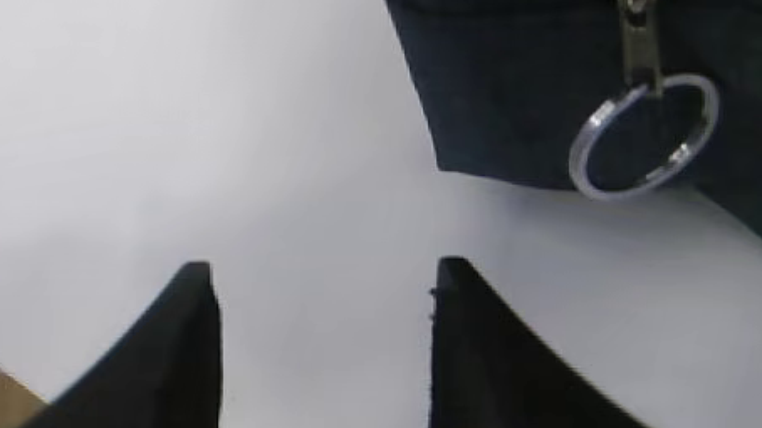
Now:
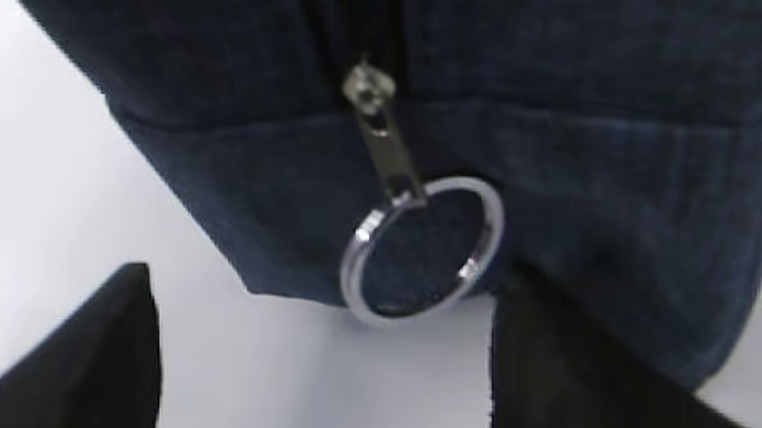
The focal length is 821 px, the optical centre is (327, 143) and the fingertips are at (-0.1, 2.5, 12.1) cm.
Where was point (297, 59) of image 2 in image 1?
out of view
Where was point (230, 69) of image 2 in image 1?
out of view
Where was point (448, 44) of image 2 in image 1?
out of view
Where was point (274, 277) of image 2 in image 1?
[479, 155]
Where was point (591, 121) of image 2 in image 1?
out of view
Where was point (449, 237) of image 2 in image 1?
[659, 128]
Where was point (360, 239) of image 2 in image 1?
[594, 121]
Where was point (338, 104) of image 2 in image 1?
[604, 1]
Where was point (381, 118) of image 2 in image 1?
[643, 16]
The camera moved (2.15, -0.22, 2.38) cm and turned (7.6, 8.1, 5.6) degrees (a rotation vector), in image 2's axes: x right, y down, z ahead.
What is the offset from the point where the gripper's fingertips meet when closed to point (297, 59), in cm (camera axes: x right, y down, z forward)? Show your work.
Same point in image 1: out of view, so can't triangulate
Estimated depth ≈ 10.8 cm
Right of the camera = (x - centre x) × depth / focal length = (297 - 327) × 10.8 / 821 = -0.4 cm
Down from the camera = (y - centre y) × depth / focal length = (59 - 143) × 10.8 / 821 = -1.1 cm
Offset = (right, down, depth) - fingertips = (-0.4, -1.1, 10.8) - (-0.1, 2.5, 12.1) = (-0.3, -3.6, -1.3) cm
If I closed now, would that point be between the fingertips? no
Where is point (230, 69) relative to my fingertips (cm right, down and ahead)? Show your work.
Same point in image 1: out of view, so can't triangulate
Estimated depth ≈ 10.9 cm
Right of the camera = (x - centre x) × depth / focal length = (230 - 327) × 10.9 / 821 = -1.3 cm
Down from the camera = (y - centre y) × depth / focal length = (69 - 143) × 10.9 / 821 = -1.0 cm
Offset = (right, down, depth) - fingertips = (-1.3, -1.0, 10.9) - (-0.1, 2.5, 12.1) = (-1.2, -3.5, -1.2) cm
If I closed now, would that point be between the fingertips? no
